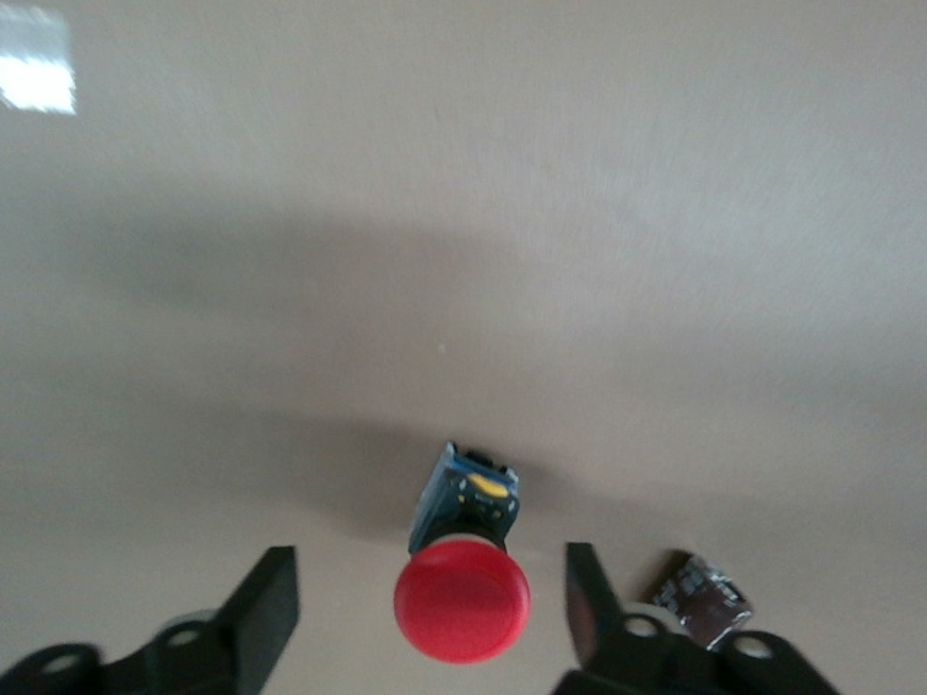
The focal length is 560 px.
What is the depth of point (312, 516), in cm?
23.3
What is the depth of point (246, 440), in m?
0.225
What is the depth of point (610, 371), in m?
0.219
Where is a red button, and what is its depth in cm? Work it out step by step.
Location: (461, 600)
Edges: (394, 602), (529, 602)
Size in pixels = 529 - 394 = 135 px
True size ≈ 3.8 cm
Distance from the camera = focal length · true size / size in pixels = 560 · 3.8 / 135 = 15.8 cm
